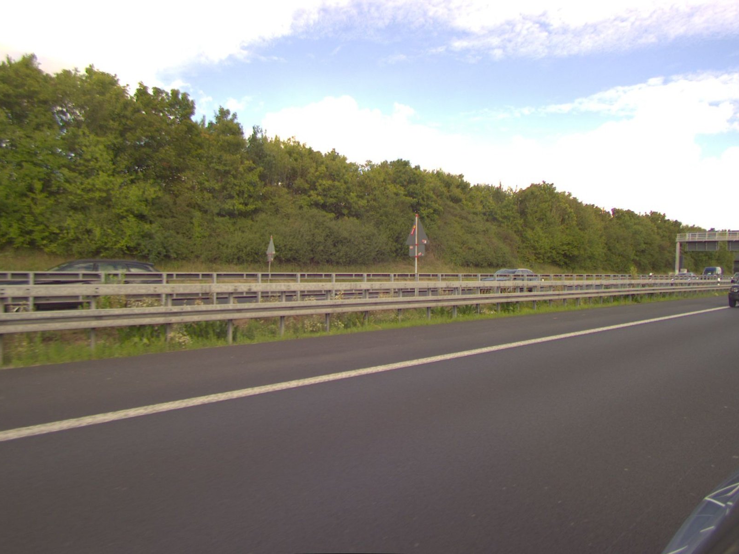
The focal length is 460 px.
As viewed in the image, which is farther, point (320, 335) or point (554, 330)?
point (554, 330)

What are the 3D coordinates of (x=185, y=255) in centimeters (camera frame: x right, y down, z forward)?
(-1218, -136, 2995)

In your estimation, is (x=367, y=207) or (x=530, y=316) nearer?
(x=530, y=316)

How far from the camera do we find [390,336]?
10.3 m

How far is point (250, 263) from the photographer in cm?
3301

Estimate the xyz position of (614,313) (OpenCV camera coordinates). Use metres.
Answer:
(8.86, 1.27, 16.98)

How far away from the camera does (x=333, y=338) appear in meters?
9.81

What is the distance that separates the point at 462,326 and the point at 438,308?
12.9 ft

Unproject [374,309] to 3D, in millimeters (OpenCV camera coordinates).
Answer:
(132, 820, 12218)

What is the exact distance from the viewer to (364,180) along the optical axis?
45514mm

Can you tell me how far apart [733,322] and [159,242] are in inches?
1077

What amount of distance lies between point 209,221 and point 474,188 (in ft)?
142

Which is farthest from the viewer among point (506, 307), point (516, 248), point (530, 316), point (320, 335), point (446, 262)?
point (516, 248)

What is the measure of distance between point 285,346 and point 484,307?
9.68 meters

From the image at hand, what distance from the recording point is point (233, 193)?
111ft

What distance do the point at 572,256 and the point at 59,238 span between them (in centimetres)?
6183

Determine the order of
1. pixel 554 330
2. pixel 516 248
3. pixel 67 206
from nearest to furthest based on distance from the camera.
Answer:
pixel 554 330 → pixel 67 206 → pixel 516 248

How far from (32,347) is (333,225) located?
29593mm

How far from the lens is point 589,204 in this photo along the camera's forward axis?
73.7m

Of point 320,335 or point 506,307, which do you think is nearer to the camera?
point 320,335

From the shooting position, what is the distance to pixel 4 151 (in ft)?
83.4

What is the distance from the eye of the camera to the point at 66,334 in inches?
366

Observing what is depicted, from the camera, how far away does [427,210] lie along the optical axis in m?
49.4
